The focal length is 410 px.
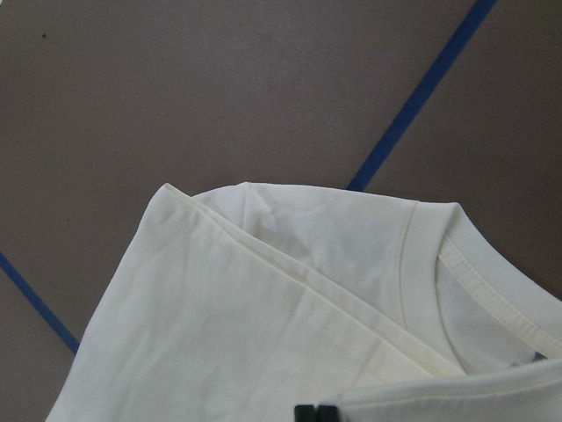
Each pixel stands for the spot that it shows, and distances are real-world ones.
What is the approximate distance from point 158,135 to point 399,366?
0.771 ft

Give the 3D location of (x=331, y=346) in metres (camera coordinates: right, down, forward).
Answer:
(0.030, 0.083, 0.247)

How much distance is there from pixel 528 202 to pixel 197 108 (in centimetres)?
22.8

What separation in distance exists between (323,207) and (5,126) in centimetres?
32.0

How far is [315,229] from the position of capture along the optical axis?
0.252 m

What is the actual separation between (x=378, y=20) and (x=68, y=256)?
0.298 m

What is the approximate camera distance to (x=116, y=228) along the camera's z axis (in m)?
0.321

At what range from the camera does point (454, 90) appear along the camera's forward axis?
0.244 metres

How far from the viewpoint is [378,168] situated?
0.255 meters

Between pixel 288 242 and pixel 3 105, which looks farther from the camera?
pixel 3 105

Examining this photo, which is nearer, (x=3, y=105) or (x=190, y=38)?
(x=190, y=38)

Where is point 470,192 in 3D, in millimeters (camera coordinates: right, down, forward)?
(109, -10, 235)

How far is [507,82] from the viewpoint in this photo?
0.234 meters

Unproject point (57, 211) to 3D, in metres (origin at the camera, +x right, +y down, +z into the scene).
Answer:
(-0.191, 0.002, 0.345)

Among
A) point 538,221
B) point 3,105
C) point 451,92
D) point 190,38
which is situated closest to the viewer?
point 538,221

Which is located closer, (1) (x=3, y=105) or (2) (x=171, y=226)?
(2) (x=171, y=226)

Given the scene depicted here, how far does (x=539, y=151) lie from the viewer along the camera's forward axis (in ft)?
0.739

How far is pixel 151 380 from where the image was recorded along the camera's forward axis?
0.961 feet

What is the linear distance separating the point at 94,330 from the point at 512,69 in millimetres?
340

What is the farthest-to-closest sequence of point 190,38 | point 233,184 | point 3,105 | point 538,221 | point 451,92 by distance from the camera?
point 3,105, point 190,38, point 233,184, point 451,92, point 538,221

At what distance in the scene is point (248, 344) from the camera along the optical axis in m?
0.267

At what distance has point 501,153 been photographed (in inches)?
9.12

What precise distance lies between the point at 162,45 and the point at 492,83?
0.794 ft
